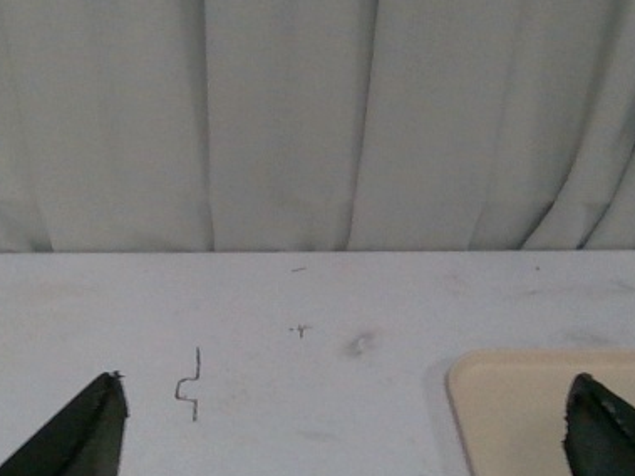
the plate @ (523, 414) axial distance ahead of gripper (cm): 25
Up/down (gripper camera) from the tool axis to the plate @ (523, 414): down
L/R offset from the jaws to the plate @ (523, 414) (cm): right 16
